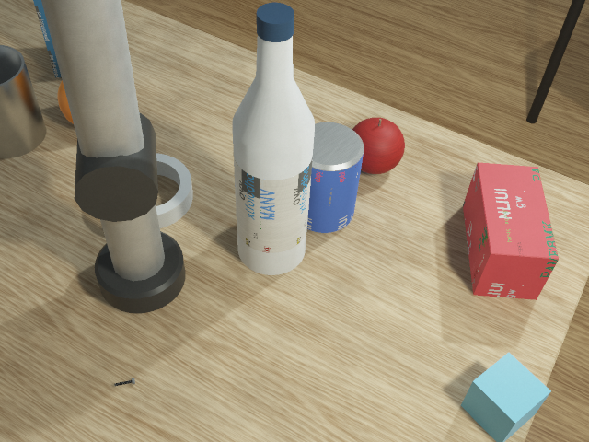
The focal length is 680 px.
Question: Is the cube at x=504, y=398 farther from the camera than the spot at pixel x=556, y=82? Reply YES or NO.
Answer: NO.

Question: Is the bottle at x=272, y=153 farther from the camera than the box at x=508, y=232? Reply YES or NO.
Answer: NO.

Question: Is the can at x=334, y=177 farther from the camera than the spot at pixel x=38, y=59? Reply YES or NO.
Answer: NO.

